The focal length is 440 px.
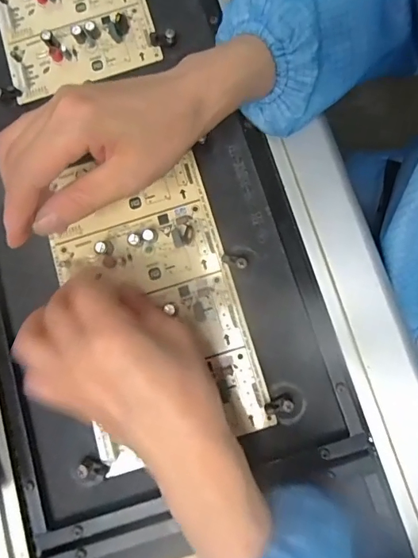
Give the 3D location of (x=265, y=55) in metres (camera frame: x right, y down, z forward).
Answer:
(0.035, -0.138, 0.255)

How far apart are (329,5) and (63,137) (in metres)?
0.184

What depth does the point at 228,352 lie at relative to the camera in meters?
0.331

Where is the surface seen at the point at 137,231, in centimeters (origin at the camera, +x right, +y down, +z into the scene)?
(-5.5, -3.8, 33.6)

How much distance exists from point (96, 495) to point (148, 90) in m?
0.272

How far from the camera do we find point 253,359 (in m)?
0.330

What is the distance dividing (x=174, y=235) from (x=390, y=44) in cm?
20.0

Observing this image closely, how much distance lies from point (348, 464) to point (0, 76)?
0.391 meters

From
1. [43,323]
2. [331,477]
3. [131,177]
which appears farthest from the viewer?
[331,477]

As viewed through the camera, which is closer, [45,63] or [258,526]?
[258,526]

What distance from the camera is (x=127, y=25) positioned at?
1.110 feet

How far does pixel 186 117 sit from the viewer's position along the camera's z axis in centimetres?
23.6

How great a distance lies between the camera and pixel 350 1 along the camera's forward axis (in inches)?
10.07

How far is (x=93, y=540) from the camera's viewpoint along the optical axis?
32.3 centimetres

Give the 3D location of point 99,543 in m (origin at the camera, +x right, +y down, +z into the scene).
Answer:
(-0.072, 0.171, 0.324)

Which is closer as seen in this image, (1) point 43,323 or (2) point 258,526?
(2) point 258,526

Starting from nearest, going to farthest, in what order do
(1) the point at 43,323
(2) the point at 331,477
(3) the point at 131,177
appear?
(3) the point at 131,177 < (1) the point at 43,323 < (2) the point at 331,477

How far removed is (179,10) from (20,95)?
14.9 centimetres

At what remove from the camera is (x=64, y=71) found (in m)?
0.343

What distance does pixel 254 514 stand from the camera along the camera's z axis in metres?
0.239

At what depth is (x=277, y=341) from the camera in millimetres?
329

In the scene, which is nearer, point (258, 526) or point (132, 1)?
point (258, 526)

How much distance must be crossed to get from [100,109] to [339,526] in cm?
24.2
